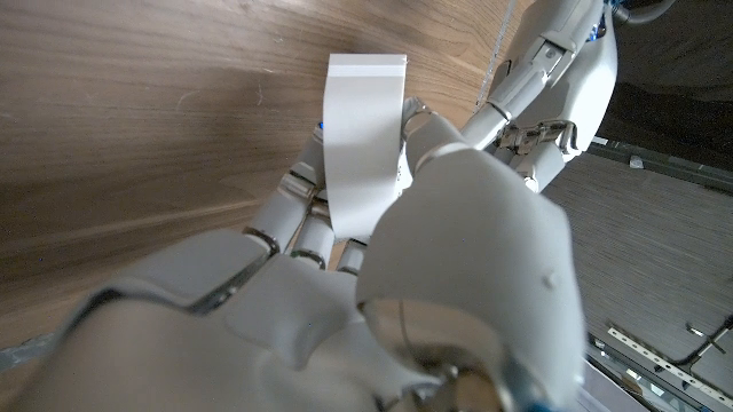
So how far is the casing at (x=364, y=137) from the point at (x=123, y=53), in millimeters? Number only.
171
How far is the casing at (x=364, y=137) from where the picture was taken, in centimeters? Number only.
10.9
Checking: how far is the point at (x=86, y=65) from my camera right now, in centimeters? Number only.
15.0
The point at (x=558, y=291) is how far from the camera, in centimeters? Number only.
4.6
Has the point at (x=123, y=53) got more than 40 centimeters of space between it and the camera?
no
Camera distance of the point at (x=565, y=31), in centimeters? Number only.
14.9
